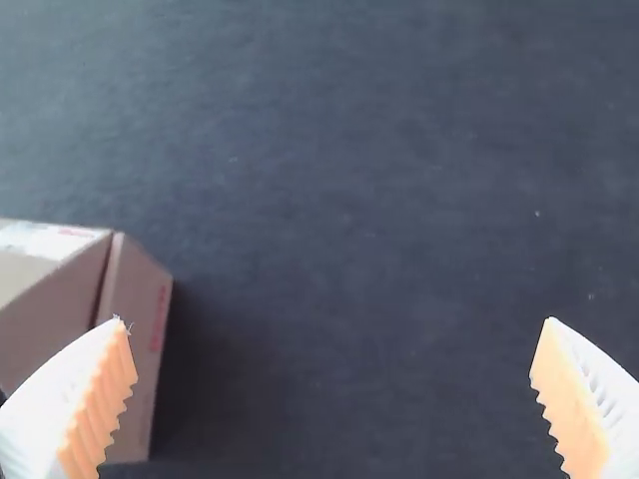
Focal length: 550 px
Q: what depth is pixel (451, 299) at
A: 343 mm
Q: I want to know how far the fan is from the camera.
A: fan not found
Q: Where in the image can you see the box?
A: (70, 299)
